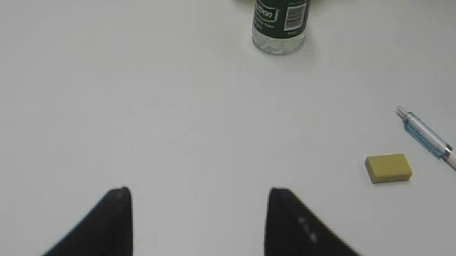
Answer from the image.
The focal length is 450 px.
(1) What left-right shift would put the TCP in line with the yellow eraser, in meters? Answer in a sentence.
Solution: It's 0.167 meters right.
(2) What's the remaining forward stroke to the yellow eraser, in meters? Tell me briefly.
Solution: 0.243 meters ahead.
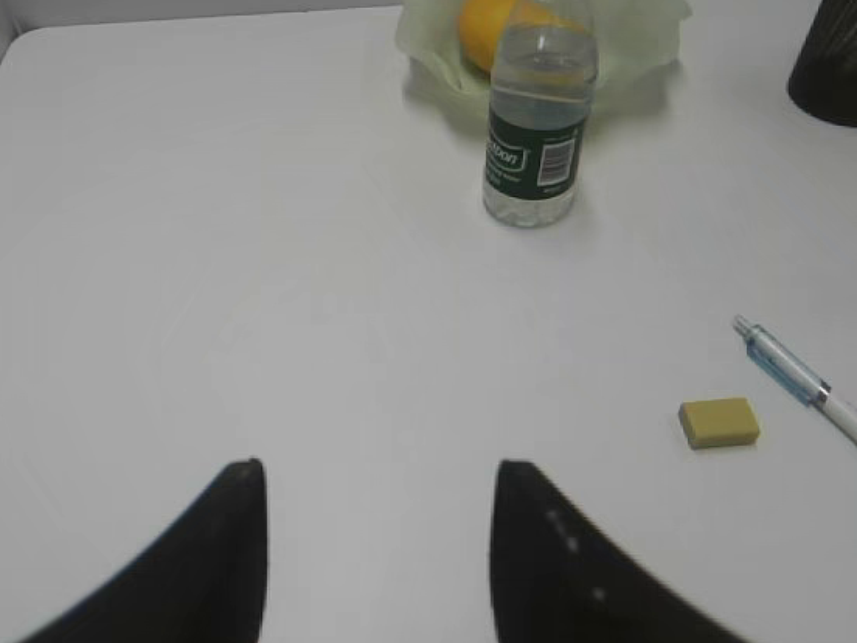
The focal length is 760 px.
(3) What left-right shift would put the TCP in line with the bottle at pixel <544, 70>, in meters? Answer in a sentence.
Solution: It's 0.095 meters right.
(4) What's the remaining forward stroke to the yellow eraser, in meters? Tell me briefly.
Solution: 0.237 meters ahead.
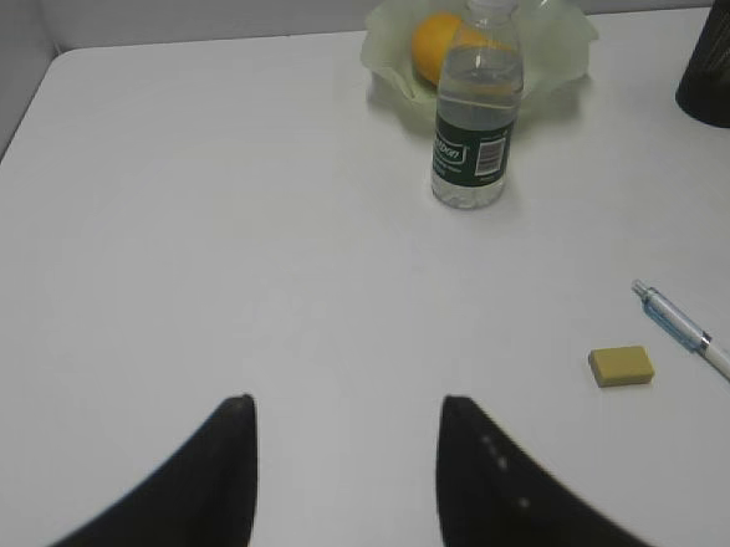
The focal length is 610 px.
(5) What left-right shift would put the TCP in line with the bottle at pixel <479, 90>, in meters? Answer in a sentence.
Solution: It's 0.095 meters right.
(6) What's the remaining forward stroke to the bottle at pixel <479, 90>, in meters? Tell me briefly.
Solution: 0.335 meters ahead.
